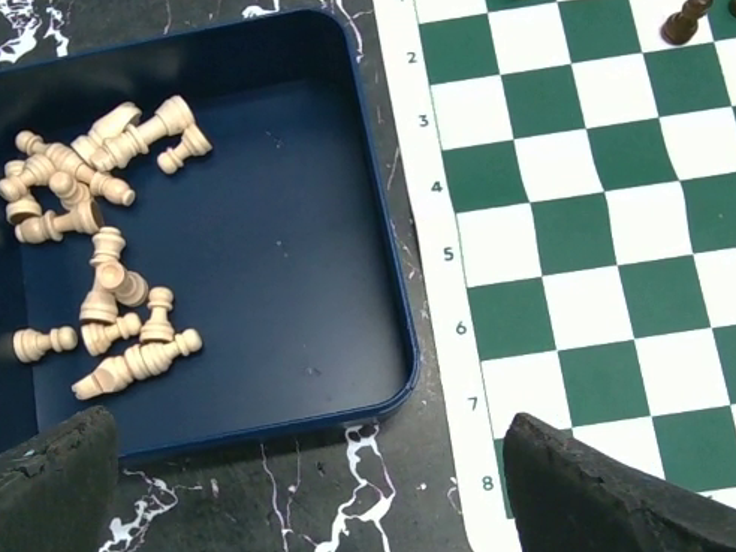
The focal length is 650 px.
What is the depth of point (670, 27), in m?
0.327
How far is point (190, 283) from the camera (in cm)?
32.5
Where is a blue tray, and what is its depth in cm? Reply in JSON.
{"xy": [258, 231], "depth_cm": 32.7}
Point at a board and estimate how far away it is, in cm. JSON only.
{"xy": [688, 201], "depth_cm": 31.5}
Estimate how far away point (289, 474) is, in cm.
30.7
